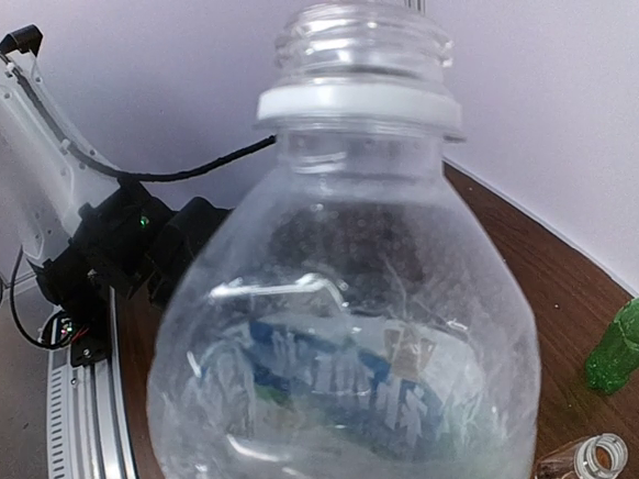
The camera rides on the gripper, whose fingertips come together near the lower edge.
<question>So is the green bottle at (631, 335) left of the fingers, or right of them?</question>
<answer>right</answer>
<question>how far till the fingertips are even with the green bottle at (631, 335)
I need it in inches.</question>
<answer>6.7 in</answer>
